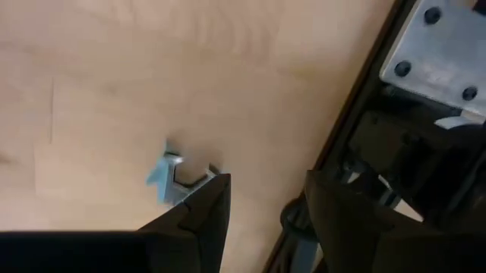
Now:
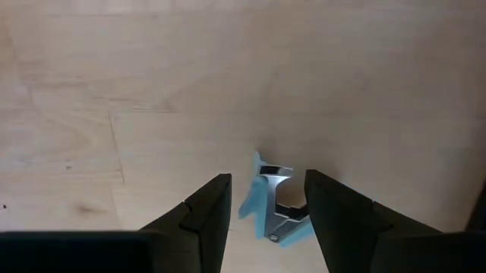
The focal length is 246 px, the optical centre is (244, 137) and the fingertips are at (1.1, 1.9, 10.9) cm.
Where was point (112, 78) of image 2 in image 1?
[65, 55]
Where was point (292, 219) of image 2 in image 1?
[185, 189]
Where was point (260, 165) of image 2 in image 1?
[165, 151]
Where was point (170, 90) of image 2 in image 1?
[113, 79]
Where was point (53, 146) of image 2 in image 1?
out of view
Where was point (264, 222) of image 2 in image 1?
[164, 188]
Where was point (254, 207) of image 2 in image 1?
[158, 177]
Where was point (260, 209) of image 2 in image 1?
[162, 179]
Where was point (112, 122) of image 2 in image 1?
[54, 89]
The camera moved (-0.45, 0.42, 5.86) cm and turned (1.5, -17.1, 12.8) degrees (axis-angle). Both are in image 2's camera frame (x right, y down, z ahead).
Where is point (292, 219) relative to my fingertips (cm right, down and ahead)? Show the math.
Same point in image 1: (185, 189)
Lens distortion: small, but the shift is too small to rely on once the turn is undone
Depth by eye ≈ 12.7 cm
Right of the camera = (x − centre x) × depth ÷ focal length = (292 − 244) × 12.7 ÷ 246 = 2.5 cm
Down from the camera = (y − centre y) × depth ÷ focal length = (219 − 137) × 12.7 ÷ 246 = 4.2 cm
From the fingertips = (right, down, depth) − fingertips = (2.5, 4.2, 12.7) − (1.1, 1.9, 10.9) = (1.4, 2.3, 1.8) cm
Between the fingers? no
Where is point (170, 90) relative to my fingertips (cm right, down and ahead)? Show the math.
Same point in image 1: (113, 79)
Lens distortion: small
Without the rotation = (113, 79) rotated by (-1.5, 17.1, -12.8) degrees = (189, 111)
Disparity in y = 111 − 90 = 21 px
Pixels from centre = 111 − 137 = -26 px
Depth = (focal length × move down − pixels from centre × move ahead) ÷ disparity = (246 × 0.42 − (-26) × 5.86) ÷ 21 = (103.32 − (-152.36)) ÷ 21 = 255.68 ÷ 21 = 12.2 cm
Right of the camera = (x − centre x) × depth ÷ focal length = (170 − 244) × 12.2 ÷ 246 = -3.7 cm
Down from the camera = (y − centre y) × depth ÷ focal length = (90 − 137) × 12.2 ÷ 246 = -2.3 cm
From the fingertips = (right, down, depth) − fingertips = (-3.7, -2.3, 12.2) − (1.1, 1.9, 10.9) = (-4.8, -4.2, 1.3) cm
Between the fingers? no
